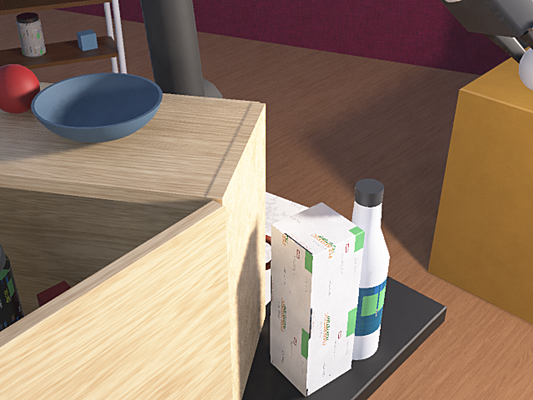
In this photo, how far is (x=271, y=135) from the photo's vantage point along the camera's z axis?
9.714 feet

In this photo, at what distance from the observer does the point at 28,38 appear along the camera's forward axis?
218.1 cm

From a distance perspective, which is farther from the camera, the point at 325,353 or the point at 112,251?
the point at 112,251

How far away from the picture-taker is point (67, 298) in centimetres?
46.6

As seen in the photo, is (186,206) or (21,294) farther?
(21,294)

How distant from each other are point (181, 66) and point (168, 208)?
8.81 inches

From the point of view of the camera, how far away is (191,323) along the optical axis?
0.584m

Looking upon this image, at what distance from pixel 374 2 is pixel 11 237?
2.967 m

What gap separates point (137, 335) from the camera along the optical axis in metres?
0.532

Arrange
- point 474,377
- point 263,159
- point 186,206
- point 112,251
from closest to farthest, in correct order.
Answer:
point 186,206 → point 263,159 → point 112,251 → point 474,377

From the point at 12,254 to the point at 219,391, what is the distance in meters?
0.402

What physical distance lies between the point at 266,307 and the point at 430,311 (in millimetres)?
216

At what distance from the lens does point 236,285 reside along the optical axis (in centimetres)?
66.9

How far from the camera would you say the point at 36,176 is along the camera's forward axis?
597 millimetres

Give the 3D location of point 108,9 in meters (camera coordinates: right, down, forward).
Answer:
(-0.540, -0.651, 2.333)

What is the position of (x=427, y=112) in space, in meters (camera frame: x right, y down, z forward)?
(0.745, -0.406, 3.151)

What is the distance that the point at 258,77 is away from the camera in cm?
347.5
